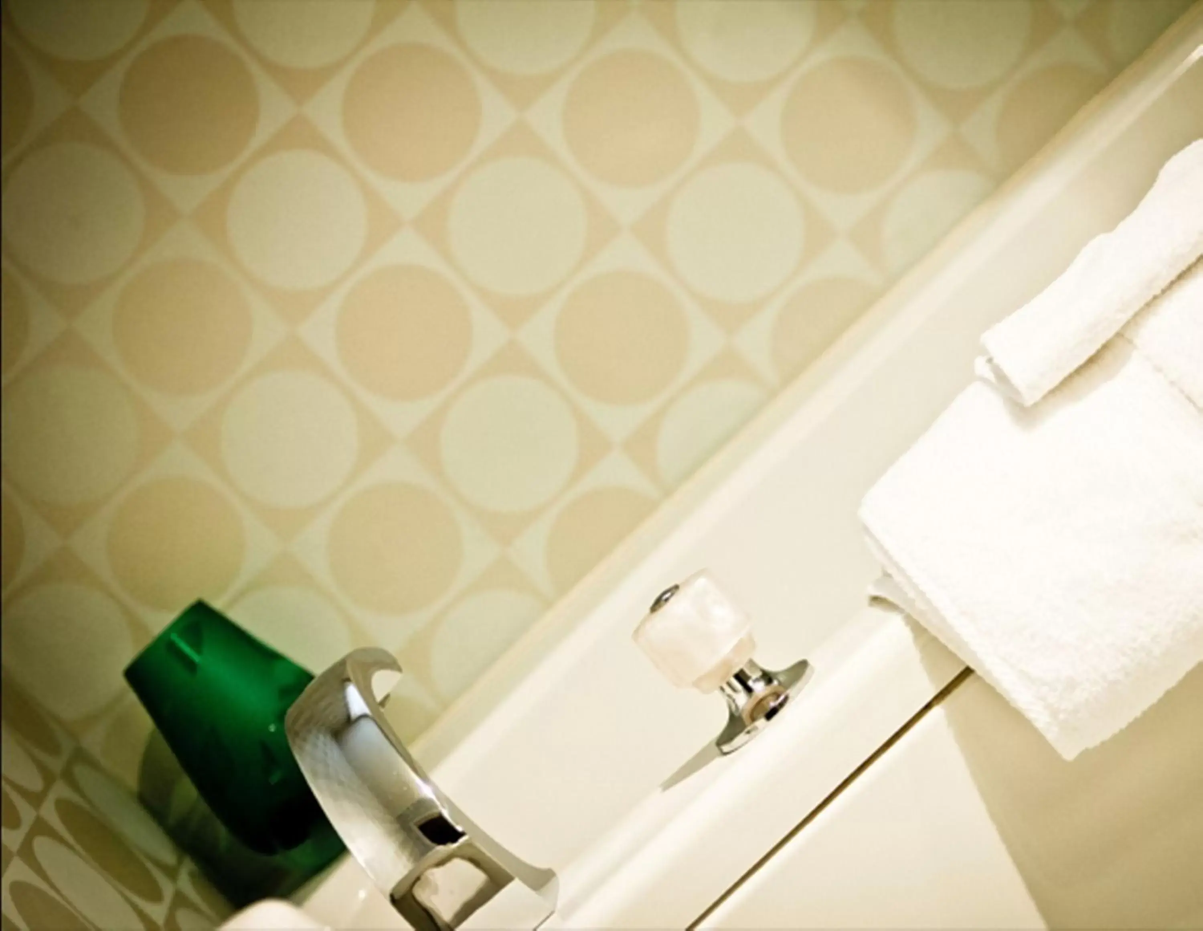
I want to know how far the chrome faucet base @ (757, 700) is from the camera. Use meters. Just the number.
0.571
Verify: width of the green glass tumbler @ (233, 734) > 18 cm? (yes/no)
No
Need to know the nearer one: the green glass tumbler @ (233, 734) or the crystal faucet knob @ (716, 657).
crystal faucet knob
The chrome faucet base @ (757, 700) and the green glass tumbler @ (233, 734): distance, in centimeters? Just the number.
27.0
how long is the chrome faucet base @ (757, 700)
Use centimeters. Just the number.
5.2
